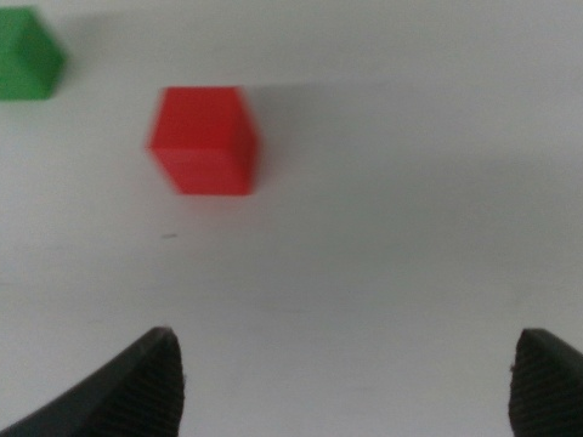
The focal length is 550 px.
Q1. Point (290, 142) nearer to the lens than point (531, 361)?
A1. No

Q2. In this picture, how far from the camera is point (346, 37) (mm)? Digits only.
A2. 424

Q3. Which of these is closer to the viewer: point (225, 310) or point (321, 109)?
A3. point (225, 310)

Q4. Estimate how far from the lens point (402, 141) is. In mm, please. Digits only.
A4. 368

Q5. From where this photo was taken, how far away is point (258, 418) (mm)? Digits only.
A5. 298

Q6. How long would a straight line from point (321, 109) to point (258, 418) be (mm)? Digits only.
A6. 212

Q7. Based on this photo, what's the distance between point (346, 37) and point (290, 142) (mm)? Digits only.
A7. 106

